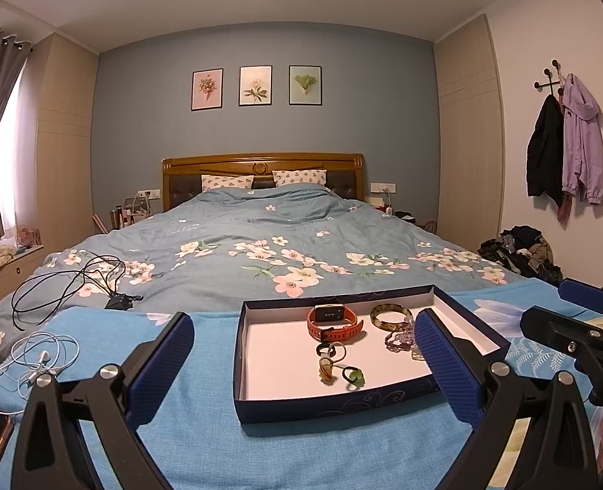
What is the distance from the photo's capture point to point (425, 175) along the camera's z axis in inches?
97.47

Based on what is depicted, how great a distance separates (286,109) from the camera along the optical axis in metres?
2.211

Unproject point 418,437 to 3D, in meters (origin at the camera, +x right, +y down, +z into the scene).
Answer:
(0.098, 0.165, 0.173)

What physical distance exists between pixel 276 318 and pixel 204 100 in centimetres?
239.8

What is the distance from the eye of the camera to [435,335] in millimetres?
87

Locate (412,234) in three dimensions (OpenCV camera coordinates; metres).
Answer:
(0.523, -0.048, 1.215)

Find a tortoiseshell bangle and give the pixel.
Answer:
(391,317)

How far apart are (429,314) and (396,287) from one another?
1.918ft

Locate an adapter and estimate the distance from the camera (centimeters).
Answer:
[75,279], 63.6 centimeters

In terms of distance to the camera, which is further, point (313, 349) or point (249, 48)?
point (249, 48)

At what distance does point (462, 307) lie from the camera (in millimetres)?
329

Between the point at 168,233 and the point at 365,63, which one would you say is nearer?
the point at 168,233

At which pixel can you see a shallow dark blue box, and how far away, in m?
[327, 403], 0.201 m

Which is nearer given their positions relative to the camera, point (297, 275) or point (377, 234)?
point (297, 275)

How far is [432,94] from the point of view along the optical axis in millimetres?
2253

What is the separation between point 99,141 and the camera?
2.079 meters

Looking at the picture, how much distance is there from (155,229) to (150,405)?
53.57 inches

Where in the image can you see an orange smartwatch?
[334,323]

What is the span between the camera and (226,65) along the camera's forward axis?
204.4cm

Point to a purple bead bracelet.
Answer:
(400, 339)

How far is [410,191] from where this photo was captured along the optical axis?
250.8 cm

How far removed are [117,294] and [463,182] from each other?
255.5 centimetres
